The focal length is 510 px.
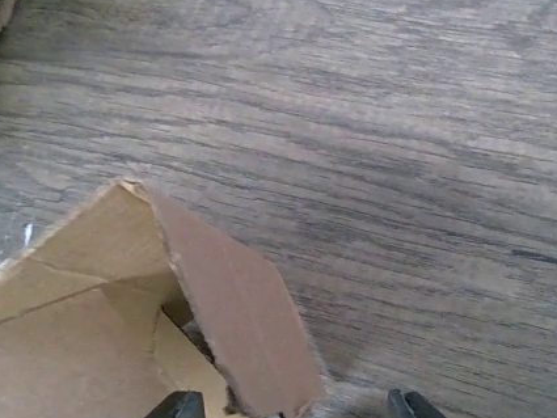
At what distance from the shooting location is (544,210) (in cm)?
16.3

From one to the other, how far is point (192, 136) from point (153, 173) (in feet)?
0.070

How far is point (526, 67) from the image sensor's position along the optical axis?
0.179 metres

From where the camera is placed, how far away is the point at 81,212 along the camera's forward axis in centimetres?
10.4

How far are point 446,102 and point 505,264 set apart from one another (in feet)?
0.199

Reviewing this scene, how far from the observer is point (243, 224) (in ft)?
0.625

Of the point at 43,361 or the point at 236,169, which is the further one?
the point at 236,169

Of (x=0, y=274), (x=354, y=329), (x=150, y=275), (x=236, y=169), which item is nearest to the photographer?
(x=0, y=274)

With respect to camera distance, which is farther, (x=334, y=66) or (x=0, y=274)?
(x=334, y=66)

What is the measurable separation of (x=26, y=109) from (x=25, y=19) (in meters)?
0.050

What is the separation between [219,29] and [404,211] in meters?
0.111

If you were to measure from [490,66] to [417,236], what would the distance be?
0.067m

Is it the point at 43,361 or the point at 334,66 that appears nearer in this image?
the point at 43,361

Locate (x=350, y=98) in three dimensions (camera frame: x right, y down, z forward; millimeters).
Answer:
(27, -41, 193)

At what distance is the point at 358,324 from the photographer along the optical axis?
169 millimetres

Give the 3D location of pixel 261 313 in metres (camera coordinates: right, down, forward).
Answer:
(-0.004, 0.028, 0.134)

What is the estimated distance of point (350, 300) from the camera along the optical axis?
17.2 cm

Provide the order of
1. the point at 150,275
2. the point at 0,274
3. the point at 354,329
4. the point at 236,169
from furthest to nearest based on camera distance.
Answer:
the point at 236,169, the point at 354,329, the point at 150,275, the point at 0,274

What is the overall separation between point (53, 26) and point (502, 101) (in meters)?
0.202

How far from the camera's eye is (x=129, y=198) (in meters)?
0.107

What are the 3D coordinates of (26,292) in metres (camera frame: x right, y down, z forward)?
(-0.055, 0.018, 0.111)

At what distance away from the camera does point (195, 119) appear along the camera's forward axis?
8.24 inches

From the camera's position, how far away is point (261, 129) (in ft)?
0.655
